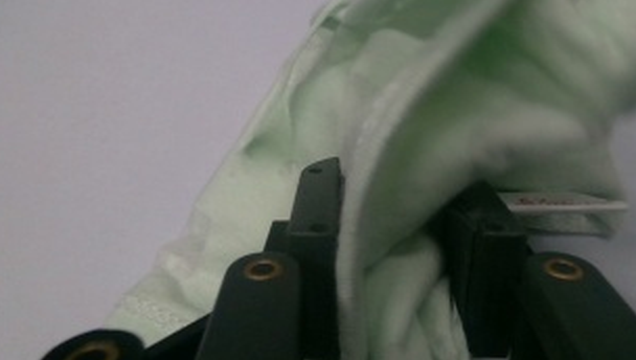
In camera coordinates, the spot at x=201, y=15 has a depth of 17.9cm.
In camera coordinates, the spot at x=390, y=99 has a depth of 8.2cm.
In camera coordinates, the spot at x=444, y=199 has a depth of 8.4cm.
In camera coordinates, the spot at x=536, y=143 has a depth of 8.1cm.
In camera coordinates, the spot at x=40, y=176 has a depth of 16.1cm.
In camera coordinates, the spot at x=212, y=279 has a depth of 10.1cm.
